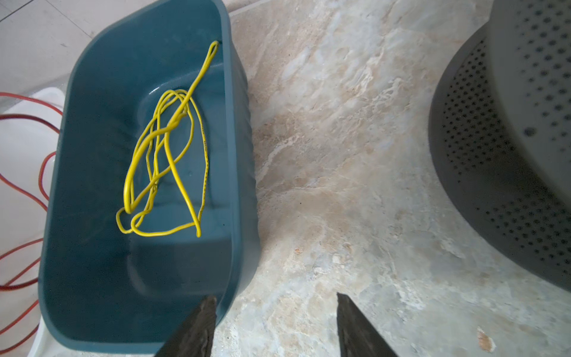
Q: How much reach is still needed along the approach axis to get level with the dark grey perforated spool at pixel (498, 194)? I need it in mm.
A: It's 51 millimetres.
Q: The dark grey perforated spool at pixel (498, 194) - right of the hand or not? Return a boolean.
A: true
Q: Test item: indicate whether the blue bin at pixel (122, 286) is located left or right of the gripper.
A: Going by the photo, left.
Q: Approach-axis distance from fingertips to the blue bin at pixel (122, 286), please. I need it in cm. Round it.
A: 6 centimetres ahead.
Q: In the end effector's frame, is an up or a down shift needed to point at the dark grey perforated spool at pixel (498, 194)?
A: It's up in the gripper's frame.
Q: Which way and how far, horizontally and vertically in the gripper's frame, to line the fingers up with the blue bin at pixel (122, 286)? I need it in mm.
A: It's 132 millimetres left and 59 millimetres down.
